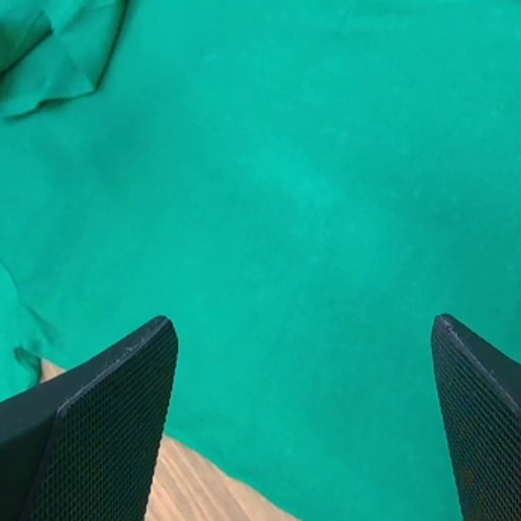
Operator: whats the distance to the green t-shirt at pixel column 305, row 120 from the gripper fingers
Round it.
Robot: approx. 0.18 m
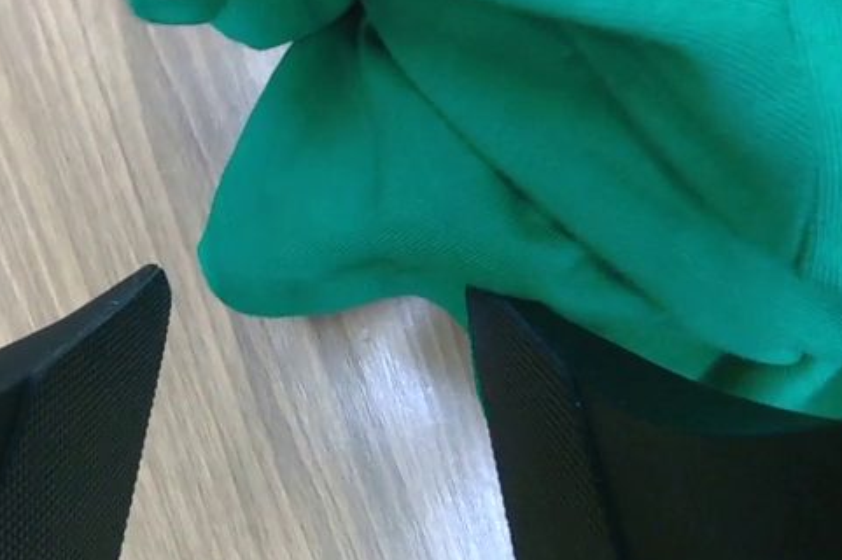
Operator: whats the distance to the green t-shirt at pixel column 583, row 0 from the gripper fingers
Round it.
Robot: approx. 0.09 m
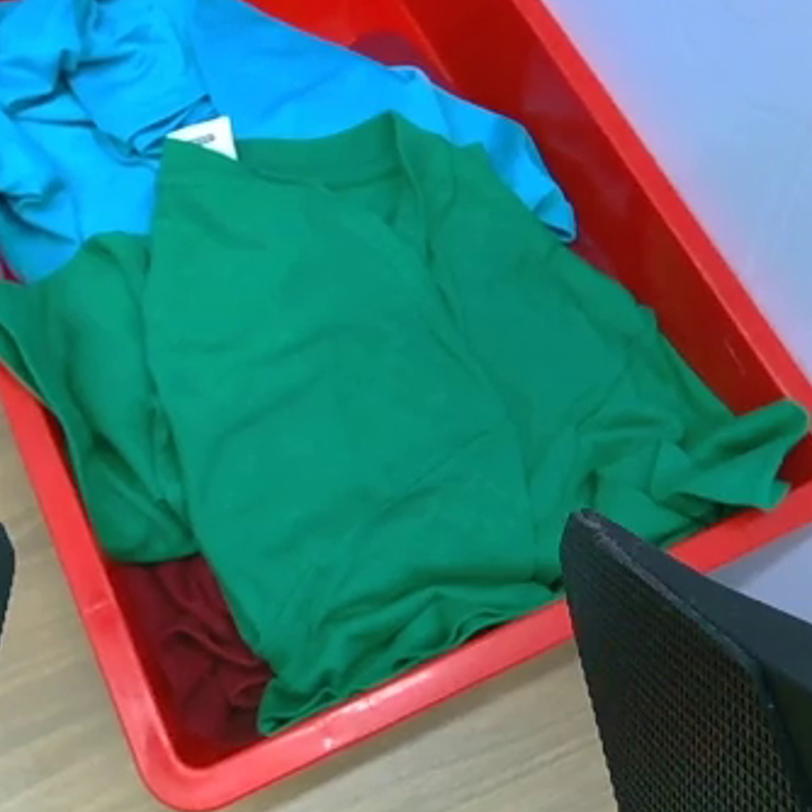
Operator: whats the distance to the green t-shirt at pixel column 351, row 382 from the gripper fingers
Round it.
Robot: approx. 0.22 m
